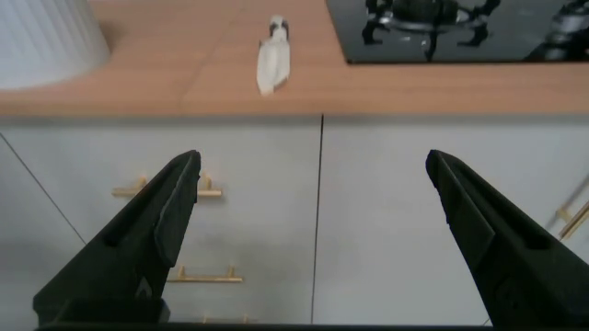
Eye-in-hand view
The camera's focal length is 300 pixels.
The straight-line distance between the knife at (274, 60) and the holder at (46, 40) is 26 cm.
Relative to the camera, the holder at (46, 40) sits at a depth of 34 cm.
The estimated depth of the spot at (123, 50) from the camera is 41 cm.
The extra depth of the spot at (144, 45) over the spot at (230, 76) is 7 cm.
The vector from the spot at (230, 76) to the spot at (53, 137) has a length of 24 cm.
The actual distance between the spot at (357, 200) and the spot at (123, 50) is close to 40 cm.
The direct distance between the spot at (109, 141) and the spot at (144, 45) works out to 15 cm.
